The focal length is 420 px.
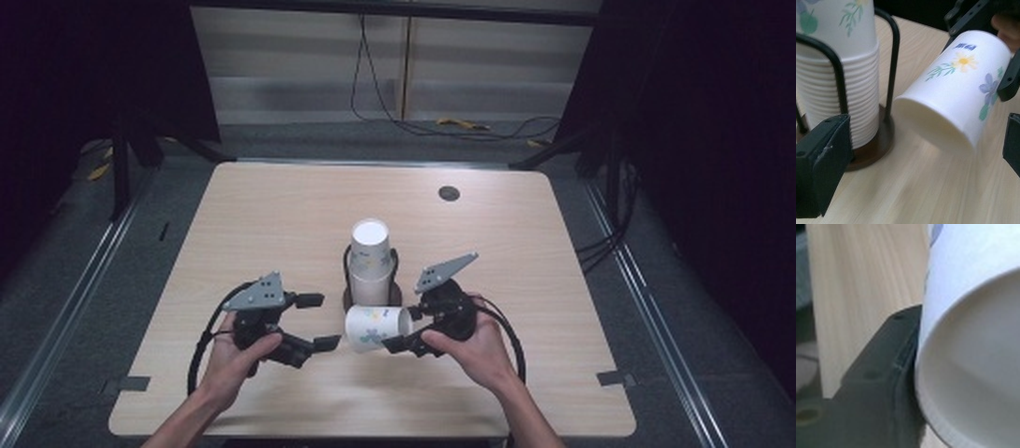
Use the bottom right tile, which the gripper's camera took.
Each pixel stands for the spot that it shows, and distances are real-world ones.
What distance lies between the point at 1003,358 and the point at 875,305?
20.0 centimetres

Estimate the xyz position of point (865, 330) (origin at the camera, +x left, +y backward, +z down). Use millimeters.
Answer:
(23, -253, -4)

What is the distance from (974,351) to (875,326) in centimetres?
19.1

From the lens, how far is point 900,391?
6.5cm

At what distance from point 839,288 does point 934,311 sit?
0.224m

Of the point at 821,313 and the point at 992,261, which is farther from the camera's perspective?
the point at 821,313

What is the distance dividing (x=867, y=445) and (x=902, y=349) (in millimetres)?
16

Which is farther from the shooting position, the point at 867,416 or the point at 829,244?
the point at 829,244

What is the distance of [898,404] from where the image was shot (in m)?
0.064

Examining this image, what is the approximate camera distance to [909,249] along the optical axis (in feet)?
0.873

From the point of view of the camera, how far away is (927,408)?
6.8 cm

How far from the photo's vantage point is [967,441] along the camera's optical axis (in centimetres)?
7.3

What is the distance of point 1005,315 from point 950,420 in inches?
0.88

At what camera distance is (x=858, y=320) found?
26.0cm

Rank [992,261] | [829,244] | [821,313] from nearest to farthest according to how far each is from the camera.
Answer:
1. [992,261]
2. [821,313]
3. [829,244]

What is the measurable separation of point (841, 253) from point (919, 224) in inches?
2.28

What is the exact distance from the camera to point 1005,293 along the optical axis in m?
0.055

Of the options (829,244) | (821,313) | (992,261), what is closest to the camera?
(992,261)

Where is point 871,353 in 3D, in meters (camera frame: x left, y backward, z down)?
(0.005, -0.070, 0.003)

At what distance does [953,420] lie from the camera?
2.77 inches

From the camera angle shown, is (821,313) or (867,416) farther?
(821,313)

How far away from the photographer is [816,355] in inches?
15.39

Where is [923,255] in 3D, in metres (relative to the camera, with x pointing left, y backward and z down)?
(-0.010, -0.258, -0.049)
